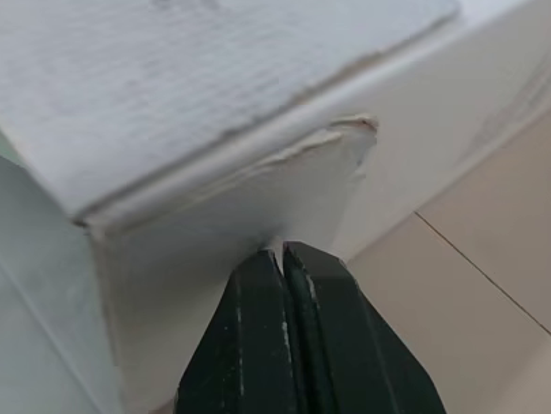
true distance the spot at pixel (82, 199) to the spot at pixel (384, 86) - 5.4 cm
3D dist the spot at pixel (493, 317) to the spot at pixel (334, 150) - 13.3 cm
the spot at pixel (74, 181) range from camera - 6.5 cm
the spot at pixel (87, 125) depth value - 7.0 cm
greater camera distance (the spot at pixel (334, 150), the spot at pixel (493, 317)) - the spot at pixel (493, 317)
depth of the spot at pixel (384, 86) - 9.1 cm
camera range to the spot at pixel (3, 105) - 6.9 cm
